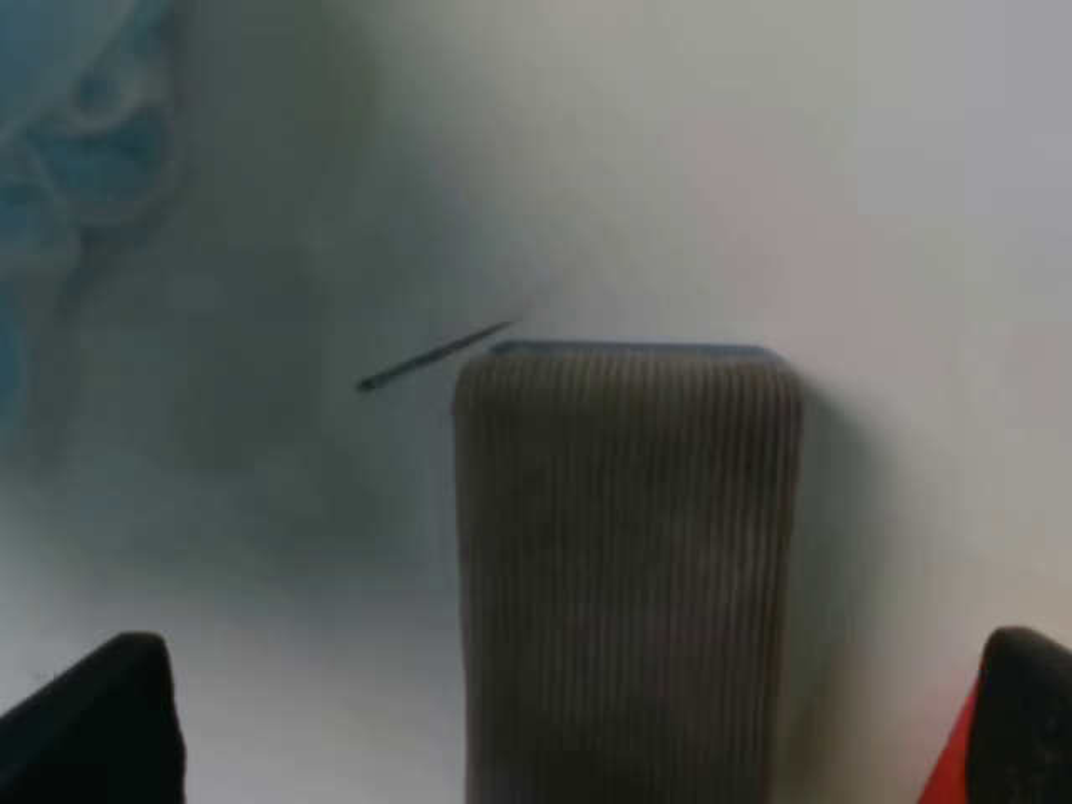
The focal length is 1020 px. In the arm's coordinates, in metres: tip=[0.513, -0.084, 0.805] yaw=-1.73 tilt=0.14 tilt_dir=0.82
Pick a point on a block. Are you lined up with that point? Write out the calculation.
Block: pixel (628, 572)
Spot straight below the gripper: (581, 491)
Error right in the image ≈ 0.008 m
Error up in the image ≈ -0.015 m
Image right, in the arm's axes = (cos(yaw), sin(yaw)) = (cos(-1.73), sin(-1.73)) = (-0.159, -0.987)
Image up, in the arm's axes = (-sin(yaw), cos(yaw)) = (0.987, -0.159)
Move = error right × image right + error up × image up = 0.008 × (-0.159, -0.987) + (-0.015) × (0.987, -0.159) = (-0.016, -0.006) m
New position = tip + move = (0.513, -0.084) + (-0.016, -0.006) = (0.497, -0.090) m
Length of the move = √((-0.016)² + (-0.006)²) = 0.017 m
Lined up (within 0.02 m)? 0.017 < 0.02, so yes
